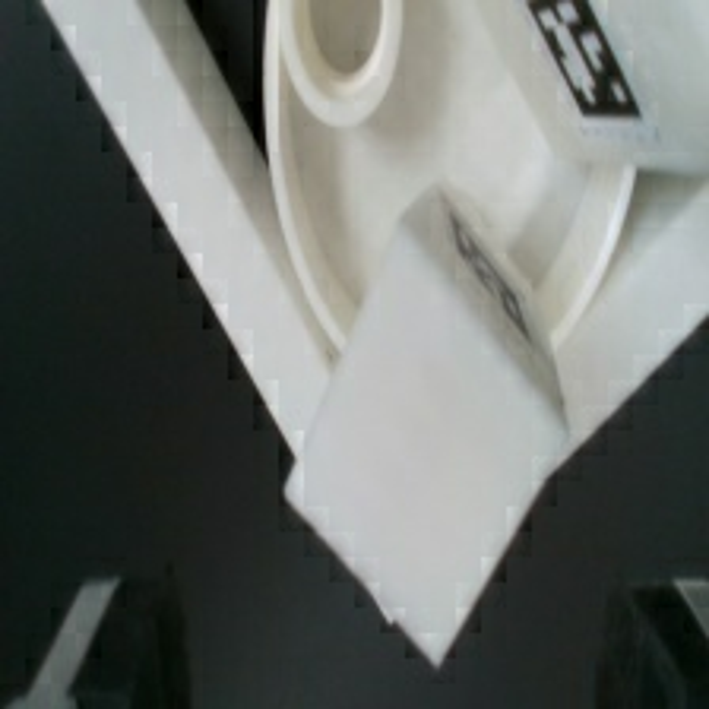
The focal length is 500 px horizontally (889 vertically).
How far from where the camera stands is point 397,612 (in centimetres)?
9.4

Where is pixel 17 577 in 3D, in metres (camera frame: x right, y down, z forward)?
(-0.155, 0.058, 0.226)

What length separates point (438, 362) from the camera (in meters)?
0.082

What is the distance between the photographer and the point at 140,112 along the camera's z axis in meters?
0.141

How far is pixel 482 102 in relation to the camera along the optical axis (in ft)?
0.512

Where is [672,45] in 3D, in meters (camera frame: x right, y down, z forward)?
(0.049, -0.027, 0.078)

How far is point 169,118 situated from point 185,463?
92mm

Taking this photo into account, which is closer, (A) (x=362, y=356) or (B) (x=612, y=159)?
(A) (x=362, y=356)

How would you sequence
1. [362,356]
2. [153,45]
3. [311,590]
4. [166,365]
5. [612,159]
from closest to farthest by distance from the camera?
1. [362,356]
2. [612,159]
3. [153,45]
4. [166,365]
5. [311,590]

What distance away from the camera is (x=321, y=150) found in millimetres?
161

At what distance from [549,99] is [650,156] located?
30mm

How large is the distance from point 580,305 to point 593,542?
8.1 centimetres

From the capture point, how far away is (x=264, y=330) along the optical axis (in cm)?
15.5

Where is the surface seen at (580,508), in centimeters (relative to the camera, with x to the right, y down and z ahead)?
(8.7, 3.5, 19.8)

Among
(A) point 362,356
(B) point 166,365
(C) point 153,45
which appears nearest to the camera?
(A) point 362,356

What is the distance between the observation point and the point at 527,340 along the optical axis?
99 mm

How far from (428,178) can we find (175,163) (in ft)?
0.254

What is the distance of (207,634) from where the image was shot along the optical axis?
0.744 ft

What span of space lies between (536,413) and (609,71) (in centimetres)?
4.3

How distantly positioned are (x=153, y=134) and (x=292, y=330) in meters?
0.050

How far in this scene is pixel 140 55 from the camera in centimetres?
13.7

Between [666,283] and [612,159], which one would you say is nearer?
[612,159]

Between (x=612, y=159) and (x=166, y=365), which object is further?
(x=166, y=365)
